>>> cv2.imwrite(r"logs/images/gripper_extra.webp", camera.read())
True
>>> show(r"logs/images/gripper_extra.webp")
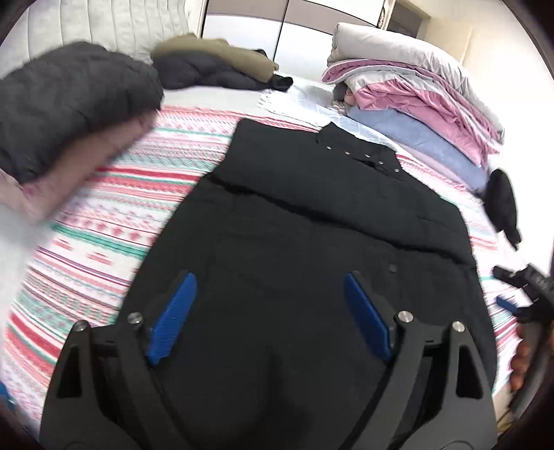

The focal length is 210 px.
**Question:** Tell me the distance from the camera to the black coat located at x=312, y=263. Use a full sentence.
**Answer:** The picture puts the black coat located at x=312, y=263 at a depth of 25.7 cm.

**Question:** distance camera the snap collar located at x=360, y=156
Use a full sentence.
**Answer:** Judging by eye, the snap collar located at x=360, y=156 is 48.4 cm from the camera.

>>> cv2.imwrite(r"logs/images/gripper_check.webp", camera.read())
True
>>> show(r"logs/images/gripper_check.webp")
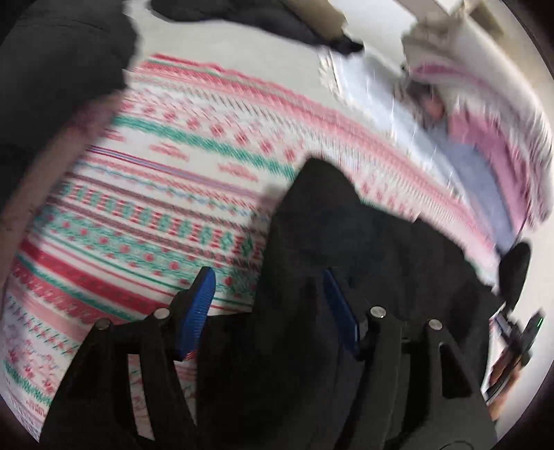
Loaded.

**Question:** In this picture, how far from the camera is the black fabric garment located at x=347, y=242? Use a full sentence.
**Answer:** In this image, the depth of the black fabric garment located at x=347, y=242 is roughly 17.8 cm.

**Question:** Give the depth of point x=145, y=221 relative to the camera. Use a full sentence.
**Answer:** Point x=145, y=221 lies at roughly 13.9 cm from the camera.

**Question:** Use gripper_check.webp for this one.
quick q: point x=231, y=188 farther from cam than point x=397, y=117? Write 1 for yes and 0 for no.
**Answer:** 0

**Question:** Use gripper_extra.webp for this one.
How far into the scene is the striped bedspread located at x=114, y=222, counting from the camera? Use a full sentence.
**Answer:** The striped bedspread located at x=114, y=222 sits 22.8 cm from the camera.

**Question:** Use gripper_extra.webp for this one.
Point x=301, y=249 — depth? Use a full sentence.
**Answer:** Looking through the camera, point x=301, y=249 is about 26.6 cm away.

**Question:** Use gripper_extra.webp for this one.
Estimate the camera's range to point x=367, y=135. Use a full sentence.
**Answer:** The range from the camera to point x=367, y=135 is 64.3 cm.

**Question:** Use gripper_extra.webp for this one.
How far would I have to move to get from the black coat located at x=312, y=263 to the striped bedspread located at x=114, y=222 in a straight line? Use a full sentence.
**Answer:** The vector from the black coat located at x=312, y=263 to the striped bedspread located at x=114, y=222 has a length of 26.8 cm.

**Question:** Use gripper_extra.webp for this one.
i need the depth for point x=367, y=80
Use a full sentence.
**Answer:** Along the camera's viewing axis, point x=367, y=80 is 55.3 cm out.

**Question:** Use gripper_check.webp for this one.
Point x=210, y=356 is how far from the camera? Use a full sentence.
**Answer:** Point x=210, y=356 has a depth from the camera of 12.0 cm.

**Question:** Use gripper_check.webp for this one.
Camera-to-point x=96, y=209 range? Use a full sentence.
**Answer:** Point x=96, y=209 is at a depth of 12.3 cm.

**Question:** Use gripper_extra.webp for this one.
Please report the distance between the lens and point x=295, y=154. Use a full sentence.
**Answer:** The distance from the camera to point x=295, y=154 is 39.5 cm.

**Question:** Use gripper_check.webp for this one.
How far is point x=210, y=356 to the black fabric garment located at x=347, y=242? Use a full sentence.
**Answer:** The 3D distance between point x=210, y=356 and the black fabric garment located at x=347, y=242 comes to 14.1 cm.

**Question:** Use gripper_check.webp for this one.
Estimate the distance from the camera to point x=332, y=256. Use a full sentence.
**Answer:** The picture puts point x=332, y=256 at a depth of 16.7 cm.

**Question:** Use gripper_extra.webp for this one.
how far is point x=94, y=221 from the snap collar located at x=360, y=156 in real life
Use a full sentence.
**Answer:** The 3D distance between the snap collar located at x=360, y=156 and point x=94, y=221 comes to 56.0 cm.

